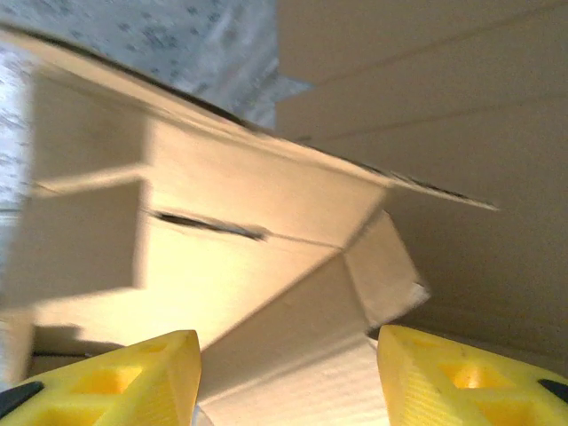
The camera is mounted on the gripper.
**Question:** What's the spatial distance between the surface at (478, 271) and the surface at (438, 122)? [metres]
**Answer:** 0.108 metres

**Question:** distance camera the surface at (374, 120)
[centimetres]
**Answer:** 28.6 centimetres

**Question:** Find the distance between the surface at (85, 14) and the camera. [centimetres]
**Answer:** 39.8 centimetres

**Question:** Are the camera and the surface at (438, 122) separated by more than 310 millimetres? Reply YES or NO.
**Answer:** NO

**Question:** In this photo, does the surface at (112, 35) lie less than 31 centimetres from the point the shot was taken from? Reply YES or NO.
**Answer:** NO

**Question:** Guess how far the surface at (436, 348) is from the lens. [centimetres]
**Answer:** 7.6 centimetres

